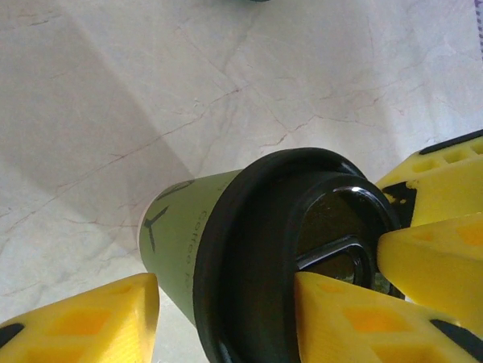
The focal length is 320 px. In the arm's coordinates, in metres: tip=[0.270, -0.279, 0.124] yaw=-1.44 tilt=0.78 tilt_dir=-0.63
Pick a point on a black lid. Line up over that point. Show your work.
Black lid: pixel (245, 242)
Going straight down, the gripper lands at: (223, 290)
Gap right in the image ≈ 0.002 m
Gap up in the image ≈ 0.015 m
Image right, in the arm's axes = (cos(yaw), sin(yaw)) = (cos(-1.44), sin(-1.44)) = (0.130, -0.991)
Image up, in the arm's axes = (-sin(yaw), cos(yaw)) = (0.991, 0.130)
Move = gap right × image right + gap up × image up = 0.002 × (0.130, -0.991) + 0.015 × (0.991, 0.130) = (0.015, 0.000) m
New position = tip + move = (0.270, -0.279) + (0.015, 0.000) = (0.285, -0.279) m
Length of the move = √(0.015² + 0.000²) = 0.015 m
Lined up to begin with (within 0.02 m)? 0.015 < 0.02, so yes
